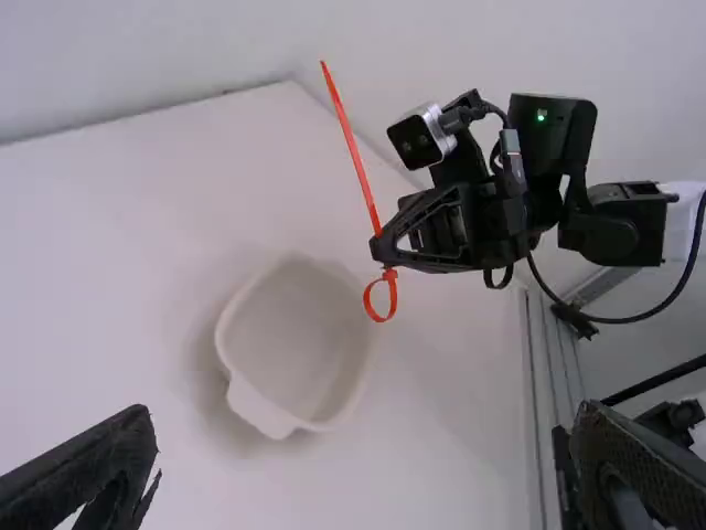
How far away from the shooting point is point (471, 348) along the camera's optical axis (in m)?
0.660

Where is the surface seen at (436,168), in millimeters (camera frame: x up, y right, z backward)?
(83, 60, -353)

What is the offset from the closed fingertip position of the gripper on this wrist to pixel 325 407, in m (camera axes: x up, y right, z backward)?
(-0.097, -0.035, -0.313)

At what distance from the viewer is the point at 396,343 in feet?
1.814

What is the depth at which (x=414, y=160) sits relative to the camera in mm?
345

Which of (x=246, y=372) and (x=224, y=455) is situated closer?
(x=224, y=455)

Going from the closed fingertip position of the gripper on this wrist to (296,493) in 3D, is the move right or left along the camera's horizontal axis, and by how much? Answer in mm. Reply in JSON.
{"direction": "left", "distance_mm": 54}

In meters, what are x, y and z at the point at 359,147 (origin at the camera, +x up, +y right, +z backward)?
(0.258, -0.008, -0.914)

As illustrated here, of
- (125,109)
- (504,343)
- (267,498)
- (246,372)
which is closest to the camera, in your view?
(267,498)

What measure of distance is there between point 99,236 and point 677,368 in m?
0.979

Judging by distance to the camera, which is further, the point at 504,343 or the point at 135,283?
the point at 504,343

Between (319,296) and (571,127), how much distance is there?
11.93 inches

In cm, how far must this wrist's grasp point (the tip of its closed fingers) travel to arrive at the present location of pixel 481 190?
25.8

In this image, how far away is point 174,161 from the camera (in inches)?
20.41

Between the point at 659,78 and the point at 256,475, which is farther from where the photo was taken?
the point at 659,78

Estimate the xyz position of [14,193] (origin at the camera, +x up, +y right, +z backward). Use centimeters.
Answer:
(6.5, -29.8, -36.5)

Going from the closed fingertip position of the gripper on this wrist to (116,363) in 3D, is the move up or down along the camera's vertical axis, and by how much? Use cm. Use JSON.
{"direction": "down", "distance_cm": 3.7}

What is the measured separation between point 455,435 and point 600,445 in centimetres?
46.0

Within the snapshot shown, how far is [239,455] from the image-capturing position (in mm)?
337

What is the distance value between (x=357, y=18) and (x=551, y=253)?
0.624 metres

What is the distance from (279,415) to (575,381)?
59.2 cm

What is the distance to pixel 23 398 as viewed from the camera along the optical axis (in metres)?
0.276

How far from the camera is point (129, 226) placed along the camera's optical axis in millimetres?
415

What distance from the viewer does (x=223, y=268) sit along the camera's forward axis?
0.455 metres

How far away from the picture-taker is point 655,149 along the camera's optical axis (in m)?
0.782

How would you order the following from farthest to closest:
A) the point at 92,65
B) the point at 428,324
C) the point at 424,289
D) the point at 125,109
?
1. the point at 424,289
2. the point at 428,324
3. the point at 125,109
4. the point at 92,65

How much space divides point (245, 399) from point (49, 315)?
159mm
